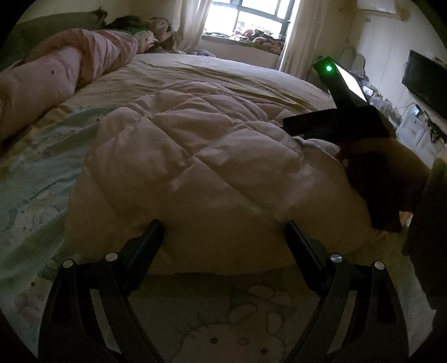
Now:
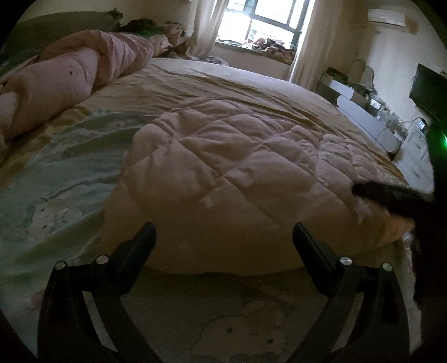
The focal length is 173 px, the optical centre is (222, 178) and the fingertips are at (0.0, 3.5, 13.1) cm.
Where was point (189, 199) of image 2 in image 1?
[154, 180]
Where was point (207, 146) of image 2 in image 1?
[179, 122]
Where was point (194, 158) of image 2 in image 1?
[162, 135]
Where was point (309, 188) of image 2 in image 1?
[298, 168]
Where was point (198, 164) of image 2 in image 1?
[166, 141]
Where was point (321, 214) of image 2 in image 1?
[313, 196]
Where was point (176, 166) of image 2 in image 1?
[142, 144]
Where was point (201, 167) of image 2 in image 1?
[169, 146]
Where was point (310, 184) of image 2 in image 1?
[298, 164]
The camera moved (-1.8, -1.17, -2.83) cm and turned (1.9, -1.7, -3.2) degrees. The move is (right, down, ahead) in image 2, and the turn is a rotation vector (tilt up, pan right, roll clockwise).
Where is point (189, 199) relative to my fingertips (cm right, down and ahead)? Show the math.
In image 1: (154, 180)
Lens distortion: too large to triangulate
Depth ≈ 13.4 cm
Right of the camera = (x - centre x) · depth / focal length = (189 - 222) · 13.4 / 173 = -2.6 cm
Down from the camera = (y - centre y) · depth / focal length = (199 - 178) · 13.4 / 173 = 1.6 cm
Offset = (right, down, depth) - fingertips = (-2.6, 1.6, 13.4) - (0.0, 3.5, 13.1) = (-2.6, -1.9, 0.3) cm
Between the fingers? maybe
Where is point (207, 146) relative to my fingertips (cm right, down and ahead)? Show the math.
In image 1: (179, 122)
Lens distortion: too large to triangulate
Depth ≈ 17.5 cm
Right of the camera = (x - centre x) · depth / focal length = (207 - 222) · 17.5 / 173 = -1.5 cm
Down from the camera = (y - centre y) · depth / focal length = (146 - 178) · 17.5 / 173 = -3.2 cm
Offset = (right, down, depth) - fingertips = (-1.5, -3.2, 17.5) - (0.0, 3.5, 13.1) = (-1.5, -6.7, 4.4) cm
Between the fingers? no
